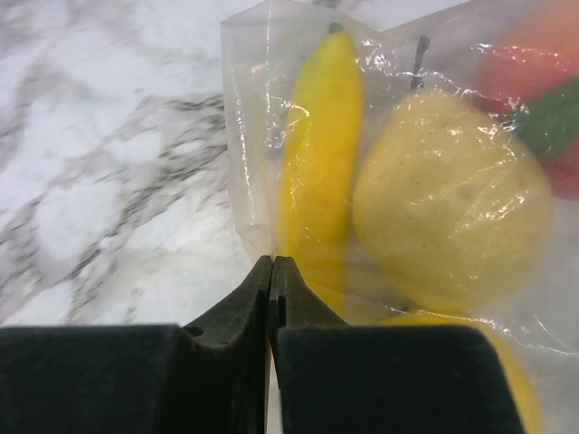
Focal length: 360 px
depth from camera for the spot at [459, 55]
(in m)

0.181 m

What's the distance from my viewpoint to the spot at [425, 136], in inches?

7.1 in

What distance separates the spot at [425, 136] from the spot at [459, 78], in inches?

1.4 in

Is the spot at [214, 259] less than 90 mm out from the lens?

no

